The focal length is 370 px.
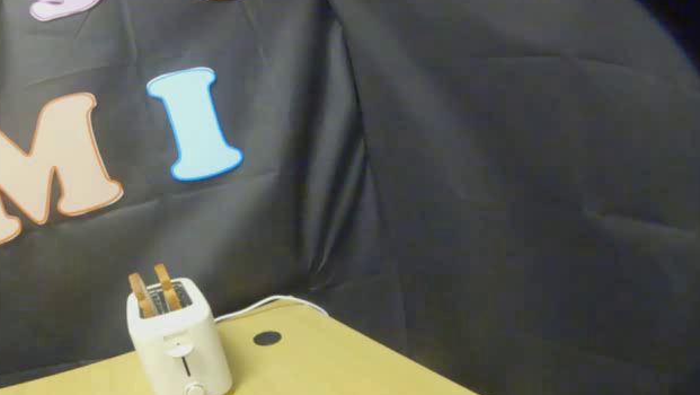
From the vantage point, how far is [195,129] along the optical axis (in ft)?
2.57

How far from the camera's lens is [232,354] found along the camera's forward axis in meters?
0.60

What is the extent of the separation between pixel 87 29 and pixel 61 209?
21.28 inches

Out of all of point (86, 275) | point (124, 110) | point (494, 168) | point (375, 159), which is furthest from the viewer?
point (375, 159)

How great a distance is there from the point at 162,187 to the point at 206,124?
8.06 inches

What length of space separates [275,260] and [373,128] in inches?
19.86

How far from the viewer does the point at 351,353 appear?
1.991 ft

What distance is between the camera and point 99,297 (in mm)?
612

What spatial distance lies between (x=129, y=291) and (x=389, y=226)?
0.72 meters

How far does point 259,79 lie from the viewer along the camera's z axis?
89.8 centimetres

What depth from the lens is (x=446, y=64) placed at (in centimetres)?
84.0

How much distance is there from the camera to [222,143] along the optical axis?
81.6 cm

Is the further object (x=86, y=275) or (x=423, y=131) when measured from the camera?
(x=423, y=131)

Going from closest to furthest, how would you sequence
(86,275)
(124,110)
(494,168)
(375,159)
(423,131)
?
(86,275), (124,110), (494,168), (423,131), (375,159)

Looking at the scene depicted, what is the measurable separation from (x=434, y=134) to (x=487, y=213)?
0.25 metres

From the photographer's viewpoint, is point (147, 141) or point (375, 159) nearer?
point (147, 141)

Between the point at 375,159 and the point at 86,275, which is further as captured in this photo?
the point at 375,159

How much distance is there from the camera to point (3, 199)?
0.50m

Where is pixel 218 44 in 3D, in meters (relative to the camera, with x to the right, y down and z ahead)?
(-0.296, -0.476, 0.846)

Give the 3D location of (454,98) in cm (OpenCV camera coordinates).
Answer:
(27.4, -27.9, 84.7)

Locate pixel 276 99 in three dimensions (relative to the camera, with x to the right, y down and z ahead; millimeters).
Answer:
(-170, -292, 907)

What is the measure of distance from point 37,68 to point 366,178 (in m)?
0.92

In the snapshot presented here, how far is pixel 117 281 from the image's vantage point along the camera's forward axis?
2.112ft
